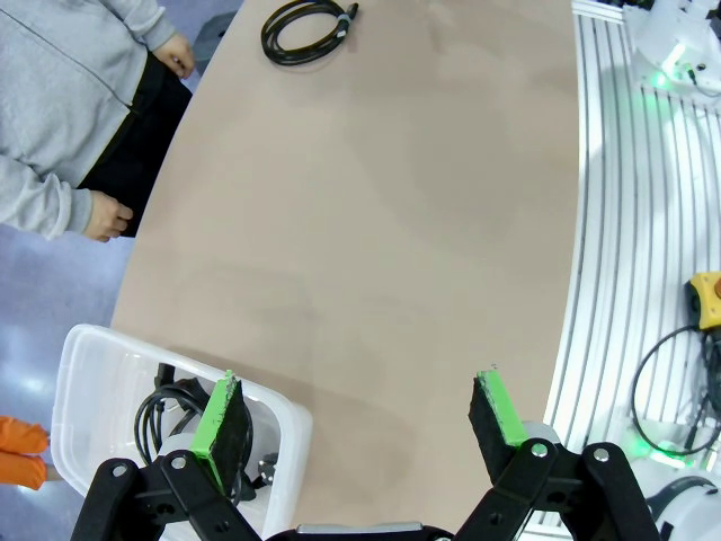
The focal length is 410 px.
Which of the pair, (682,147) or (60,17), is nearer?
(60,17)

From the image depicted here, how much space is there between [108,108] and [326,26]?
1.377 ft

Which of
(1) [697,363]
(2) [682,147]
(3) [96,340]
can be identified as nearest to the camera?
(3) [96,340]

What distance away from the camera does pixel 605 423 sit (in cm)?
48.8

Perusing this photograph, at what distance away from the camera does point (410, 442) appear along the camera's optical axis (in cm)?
41.2

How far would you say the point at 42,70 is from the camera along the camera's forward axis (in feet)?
1.484

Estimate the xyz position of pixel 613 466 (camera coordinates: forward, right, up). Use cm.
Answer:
(7.9, 6.3, -4.6)

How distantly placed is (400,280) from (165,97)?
653 millimetres

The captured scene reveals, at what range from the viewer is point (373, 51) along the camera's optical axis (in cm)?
54.0

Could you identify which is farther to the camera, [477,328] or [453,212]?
[453,212]

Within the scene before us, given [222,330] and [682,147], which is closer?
[222,330]

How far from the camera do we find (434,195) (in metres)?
0.468

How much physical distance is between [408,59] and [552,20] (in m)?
0.242

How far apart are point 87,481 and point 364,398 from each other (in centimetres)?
37.4

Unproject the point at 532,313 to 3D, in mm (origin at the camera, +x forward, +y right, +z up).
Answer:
(413, 187, -38)

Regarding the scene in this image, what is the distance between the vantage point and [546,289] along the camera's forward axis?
16.31 inches

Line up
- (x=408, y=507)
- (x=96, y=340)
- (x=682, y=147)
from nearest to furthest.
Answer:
(x=408, y=507) < (x=96, y=340) < (x=682, y=147)

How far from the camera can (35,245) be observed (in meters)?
1.960

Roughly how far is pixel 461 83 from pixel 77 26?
25.57 inches

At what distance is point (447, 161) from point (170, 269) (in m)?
0.400

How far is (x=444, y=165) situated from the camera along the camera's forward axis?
1.553ft

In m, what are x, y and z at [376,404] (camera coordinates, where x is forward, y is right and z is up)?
(0.430, 0.020, -0.136)

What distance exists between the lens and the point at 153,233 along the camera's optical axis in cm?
55.8
